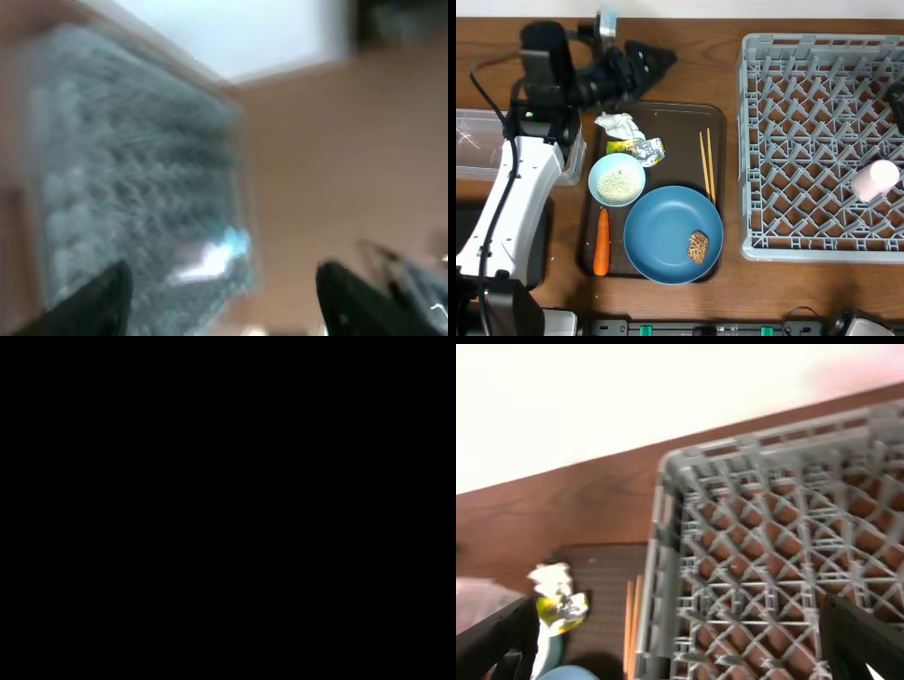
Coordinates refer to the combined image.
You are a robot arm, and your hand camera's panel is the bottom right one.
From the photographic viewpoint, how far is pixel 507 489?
0.887 metres

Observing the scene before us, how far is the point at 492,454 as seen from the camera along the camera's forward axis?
0.797 meters

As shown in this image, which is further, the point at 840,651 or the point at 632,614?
the point at 632,614

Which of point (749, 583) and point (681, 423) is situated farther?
point (681, 423)

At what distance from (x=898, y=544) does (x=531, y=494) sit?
2.694ft

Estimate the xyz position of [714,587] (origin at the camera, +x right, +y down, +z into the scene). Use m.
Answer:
(0.054, 0.118, 0.477)

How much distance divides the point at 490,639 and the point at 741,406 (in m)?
0.590

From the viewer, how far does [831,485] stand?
46.3 centimetres

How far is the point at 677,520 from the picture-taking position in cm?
53.9

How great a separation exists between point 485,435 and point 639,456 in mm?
381

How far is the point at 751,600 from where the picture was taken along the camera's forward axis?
439 millimetres

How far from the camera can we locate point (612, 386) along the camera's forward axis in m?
0.571

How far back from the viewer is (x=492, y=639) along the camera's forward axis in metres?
0.071

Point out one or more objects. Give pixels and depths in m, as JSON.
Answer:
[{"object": "wrapper", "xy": [565, 610], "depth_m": 0.574}, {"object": "tissue", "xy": [547, 573], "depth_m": 0.629}, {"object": "rack", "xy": [806, 532], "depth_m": 0.448}]

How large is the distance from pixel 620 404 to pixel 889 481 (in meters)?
0.487

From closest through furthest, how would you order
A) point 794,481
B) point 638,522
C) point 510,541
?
point 794,481 < point 638,522 < point 510,541

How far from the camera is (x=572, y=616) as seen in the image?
0.559 metres

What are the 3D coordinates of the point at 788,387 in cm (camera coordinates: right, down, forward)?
(19.5, -22.3, 53.7)
